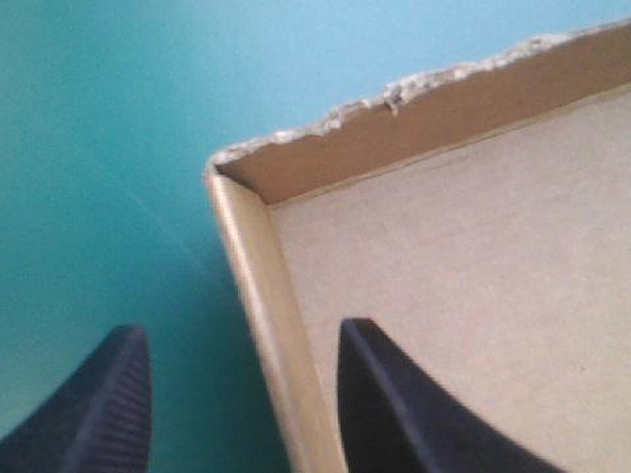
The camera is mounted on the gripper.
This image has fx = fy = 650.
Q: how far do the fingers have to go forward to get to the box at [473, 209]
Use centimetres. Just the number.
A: 10.3
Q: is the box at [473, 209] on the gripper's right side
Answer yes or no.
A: Yes.
